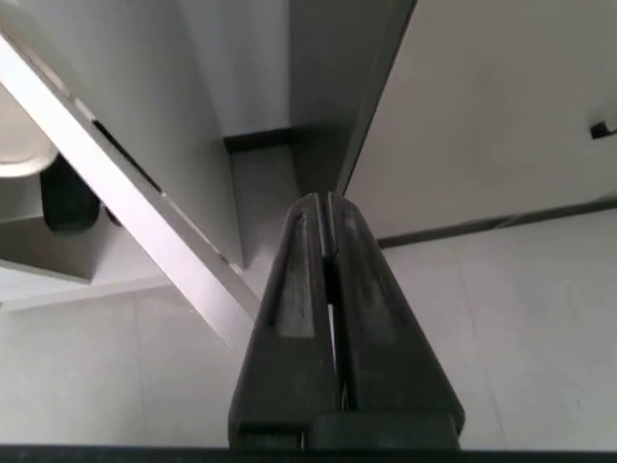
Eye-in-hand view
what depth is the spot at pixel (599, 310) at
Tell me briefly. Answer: Approximately 102.4 cm.
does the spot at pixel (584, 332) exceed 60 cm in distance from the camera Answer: Yes.
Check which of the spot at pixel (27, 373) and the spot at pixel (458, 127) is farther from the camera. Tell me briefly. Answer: The spot at pixel (27, 373) is the farther one.
